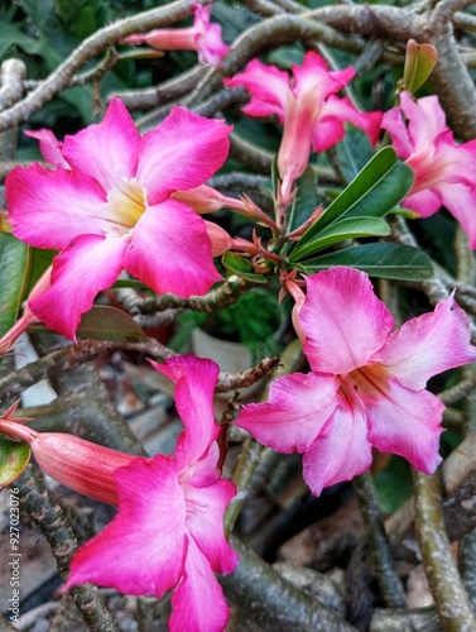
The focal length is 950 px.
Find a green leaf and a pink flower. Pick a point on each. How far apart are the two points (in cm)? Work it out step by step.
Green leaf: pixel (376, 262), depth: about 32.9 cm
Pink flower: pixel (120, 210), depth: about 28.3 cm
Difference in the image plane: about 8.4 cm
Depth difference = 32.9 - 28.3 = 4.6 cm
Total distance = sqrt(difference in the image plane^2 + depth difference^2) = sqrt(8.4^2 + 4.6^2) = 9.6 cm
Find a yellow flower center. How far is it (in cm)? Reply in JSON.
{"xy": [125, 205], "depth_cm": 28.4}
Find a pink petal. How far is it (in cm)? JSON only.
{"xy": [139, 534], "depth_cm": 22.6}
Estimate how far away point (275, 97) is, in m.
0.34
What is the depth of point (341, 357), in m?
0.26
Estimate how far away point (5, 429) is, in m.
0.28
